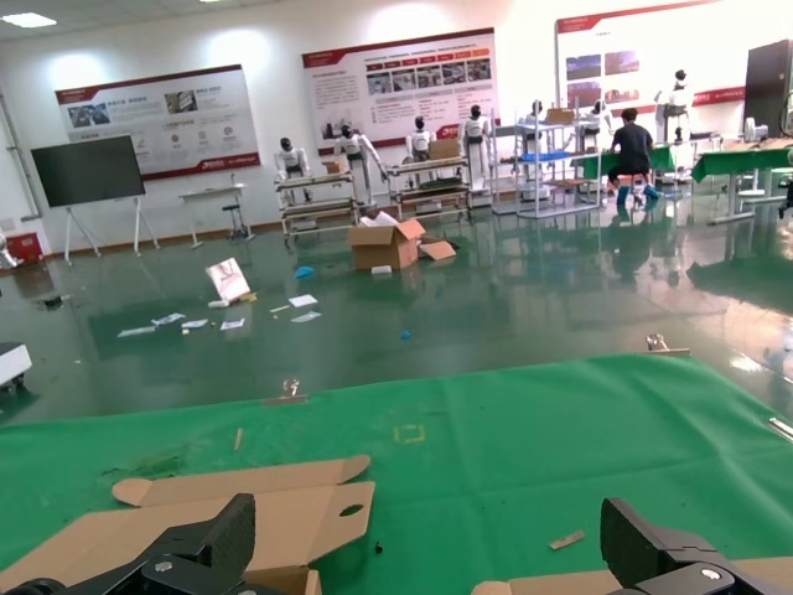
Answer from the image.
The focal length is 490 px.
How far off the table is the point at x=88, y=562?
3 centimeters

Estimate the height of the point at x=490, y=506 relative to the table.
0 centimeters

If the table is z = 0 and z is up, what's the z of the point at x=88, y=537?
2 centimeters

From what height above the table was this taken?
35 centimeters

